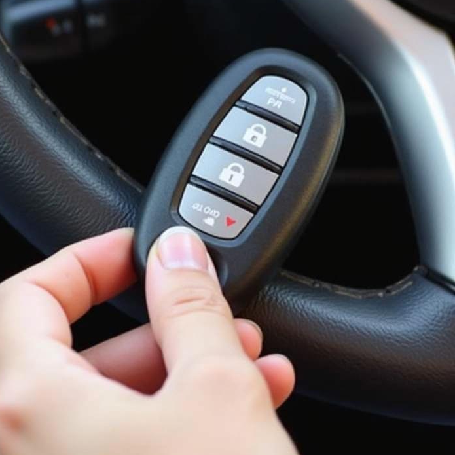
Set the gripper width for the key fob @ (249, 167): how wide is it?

4.5 cm

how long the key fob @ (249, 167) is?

7.7 cm

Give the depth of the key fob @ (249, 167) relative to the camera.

46.7 cm

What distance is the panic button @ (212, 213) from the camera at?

45.9 cm

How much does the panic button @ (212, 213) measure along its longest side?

1.9 cm

